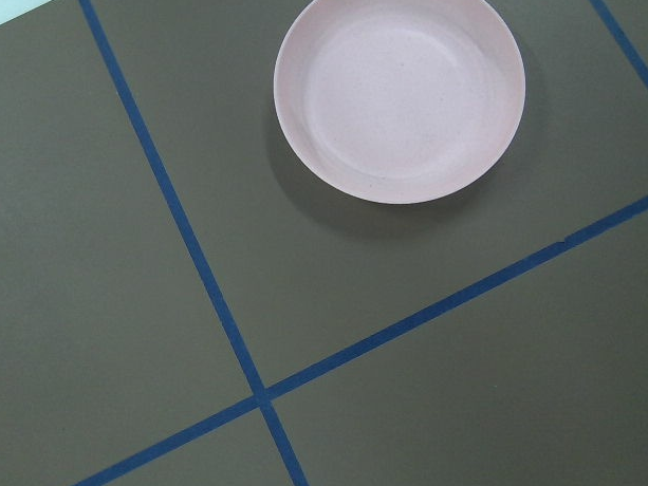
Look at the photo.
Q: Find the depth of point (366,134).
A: 41.1 centimeters
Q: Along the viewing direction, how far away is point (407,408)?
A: 38.0 centimeters
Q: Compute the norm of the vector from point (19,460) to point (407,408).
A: 31.0 centimeters
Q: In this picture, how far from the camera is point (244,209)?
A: 41.2 centimeters
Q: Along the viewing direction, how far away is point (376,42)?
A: 42.2 centimeters
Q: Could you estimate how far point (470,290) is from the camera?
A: 39.2 centimeters
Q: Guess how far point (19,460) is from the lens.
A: 38.8 centimeters
